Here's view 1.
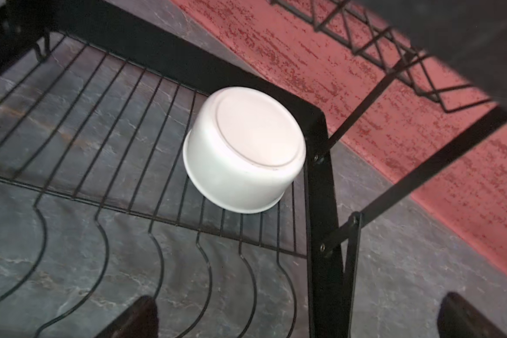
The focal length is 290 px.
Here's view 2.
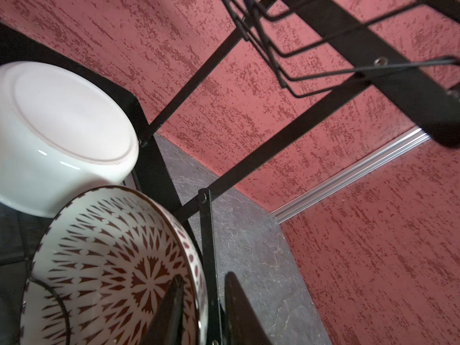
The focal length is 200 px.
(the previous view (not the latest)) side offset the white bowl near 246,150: 3.7 centimetres to the left
